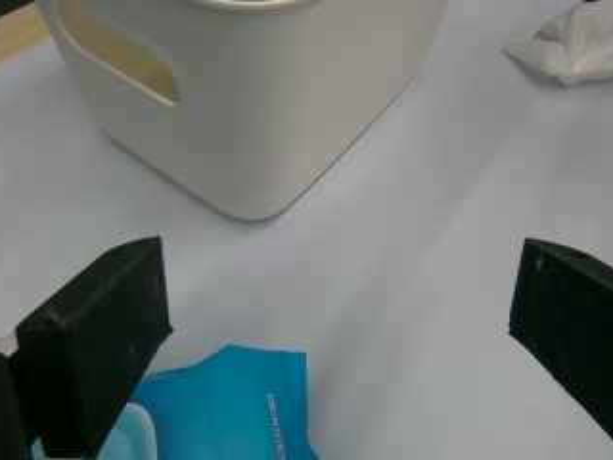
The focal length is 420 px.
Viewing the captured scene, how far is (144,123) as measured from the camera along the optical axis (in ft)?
0.76

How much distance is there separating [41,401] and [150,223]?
0.21 m

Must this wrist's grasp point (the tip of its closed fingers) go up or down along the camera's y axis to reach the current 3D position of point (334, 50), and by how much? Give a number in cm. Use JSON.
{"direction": "up", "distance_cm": 8.9}

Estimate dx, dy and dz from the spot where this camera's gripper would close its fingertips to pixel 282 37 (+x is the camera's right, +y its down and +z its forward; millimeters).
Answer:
(-17, -78, 39)

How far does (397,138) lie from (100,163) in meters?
0.22

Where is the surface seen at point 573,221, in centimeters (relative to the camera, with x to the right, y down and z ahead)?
(18.8, -0.6, 29.2)

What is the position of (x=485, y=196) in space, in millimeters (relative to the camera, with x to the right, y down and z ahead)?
(128, -24, 298)

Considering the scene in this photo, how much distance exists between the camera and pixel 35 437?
6.3 cm

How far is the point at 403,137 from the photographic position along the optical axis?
0.33m

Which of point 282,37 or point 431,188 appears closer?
point 282,37

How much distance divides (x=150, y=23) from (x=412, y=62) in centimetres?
22.0

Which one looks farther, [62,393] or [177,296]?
[177,296]

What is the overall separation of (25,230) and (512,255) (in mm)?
306

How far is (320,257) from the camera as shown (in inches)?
10.19

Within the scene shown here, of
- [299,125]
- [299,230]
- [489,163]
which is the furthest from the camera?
[489,163]

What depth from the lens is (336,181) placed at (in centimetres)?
29.4

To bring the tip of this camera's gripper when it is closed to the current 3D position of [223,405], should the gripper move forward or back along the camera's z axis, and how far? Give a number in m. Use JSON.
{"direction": "forward", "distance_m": 0.033}

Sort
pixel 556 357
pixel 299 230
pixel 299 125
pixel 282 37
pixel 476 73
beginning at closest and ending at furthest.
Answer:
pixel 556 357 < pixel 282 37 < pixel 299 125 < pixel 299 230 < pixel 476 73

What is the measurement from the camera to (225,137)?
7.80 inches

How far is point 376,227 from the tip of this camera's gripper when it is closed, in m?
0.17

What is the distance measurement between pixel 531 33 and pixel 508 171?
0.679 feet

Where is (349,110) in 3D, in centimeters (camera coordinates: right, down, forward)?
(2.6, -7.4, 25.6)

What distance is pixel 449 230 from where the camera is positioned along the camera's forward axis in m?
0.28

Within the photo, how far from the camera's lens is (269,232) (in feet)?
0.87

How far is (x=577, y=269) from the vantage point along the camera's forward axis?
81mm

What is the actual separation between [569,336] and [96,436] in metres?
0.09

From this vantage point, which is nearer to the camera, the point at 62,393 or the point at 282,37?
the point at 62,393
